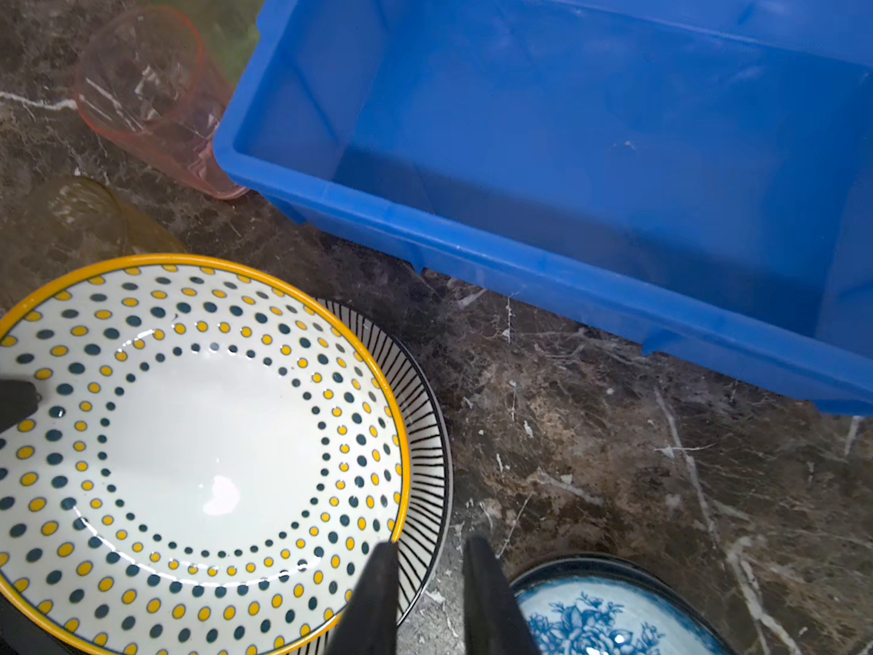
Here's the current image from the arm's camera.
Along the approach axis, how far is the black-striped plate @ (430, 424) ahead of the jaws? Approximately 11.4cm.
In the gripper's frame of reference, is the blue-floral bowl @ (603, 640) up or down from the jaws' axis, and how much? The gripper's vertical error to the blue-floral bowl @ (603, 640), expressed in its own frame, is 12.3cm down.
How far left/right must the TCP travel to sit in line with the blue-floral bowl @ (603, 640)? For the blue-floral bowl @ (603, 640): 8.4cm to the right.
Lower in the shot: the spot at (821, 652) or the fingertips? In the shot, the spot at (821, 652) appears lower than the fingertips.
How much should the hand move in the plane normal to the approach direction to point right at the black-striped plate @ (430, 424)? The in-plane displacement from the gripper axis to the black-striped plate @ (430, 424) amounts to 0.1cm to the right and 5.4cm down.
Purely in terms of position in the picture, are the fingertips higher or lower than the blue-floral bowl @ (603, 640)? The fingertips are higher in the picture.
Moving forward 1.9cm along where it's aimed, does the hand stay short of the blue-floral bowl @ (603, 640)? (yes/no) yes
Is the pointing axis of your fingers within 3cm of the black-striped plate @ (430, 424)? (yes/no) no
